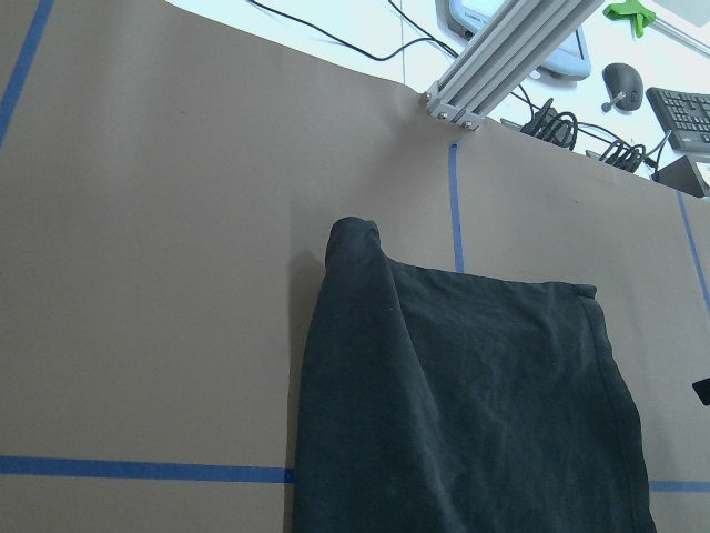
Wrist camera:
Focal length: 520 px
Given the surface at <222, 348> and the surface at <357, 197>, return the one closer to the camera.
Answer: surface at <222, 348>
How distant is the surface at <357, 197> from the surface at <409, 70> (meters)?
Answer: 0.359
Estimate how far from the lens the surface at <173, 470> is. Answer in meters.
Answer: 0.335
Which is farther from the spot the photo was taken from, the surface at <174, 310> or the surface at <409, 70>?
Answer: surface at <409, 70>
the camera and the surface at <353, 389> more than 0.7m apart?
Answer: No
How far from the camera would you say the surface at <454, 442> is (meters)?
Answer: 0.423
